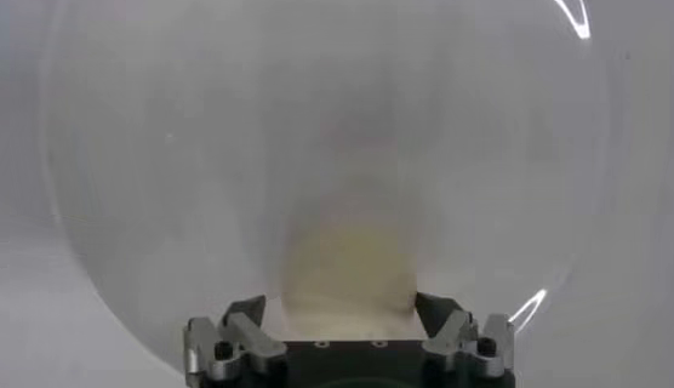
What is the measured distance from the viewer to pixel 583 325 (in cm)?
29.8

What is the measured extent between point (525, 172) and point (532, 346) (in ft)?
0.419

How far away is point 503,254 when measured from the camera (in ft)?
0.878

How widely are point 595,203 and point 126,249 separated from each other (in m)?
0.303

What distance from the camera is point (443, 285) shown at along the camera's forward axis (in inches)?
10.19

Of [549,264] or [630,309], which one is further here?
[630,309]

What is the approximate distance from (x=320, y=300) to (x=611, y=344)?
23.3 cm

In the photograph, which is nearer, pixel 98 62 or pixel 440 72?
pixel 98 62

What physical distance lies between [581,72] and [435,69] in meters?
0.097

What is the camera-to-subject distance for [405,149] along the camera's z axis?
0.801 ft

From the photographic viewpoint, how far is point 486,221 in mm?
262

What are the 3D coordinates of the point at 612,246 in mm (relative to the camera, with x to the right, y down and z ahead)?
(203, 39, 297)

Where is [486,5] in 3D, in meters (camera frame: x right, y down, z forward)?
(0.089, -0.112, 0.244)

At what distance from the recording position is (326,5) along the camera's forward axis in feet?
0.731

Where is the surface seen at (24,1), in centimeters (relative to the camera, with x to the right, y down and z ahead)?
(-15.5, -9.5, 19.5)

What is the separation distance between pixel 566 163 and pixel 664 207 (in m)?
0.105

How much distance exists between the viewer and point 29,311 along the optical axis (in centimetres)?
20.6

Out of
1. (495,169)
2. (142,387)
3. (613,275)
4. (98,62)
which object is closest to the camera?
(98,62)

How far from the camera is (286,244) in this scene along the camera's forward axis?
0.232 metres

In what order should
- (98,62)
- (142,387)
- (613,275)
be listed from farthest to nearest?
(613,275)
(142,387)
(98,62)

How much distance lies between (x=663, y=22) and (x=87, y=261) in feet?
1.294

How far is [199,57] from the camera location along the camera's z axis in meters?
0.208

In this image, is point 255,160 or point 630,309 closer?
point 255,160
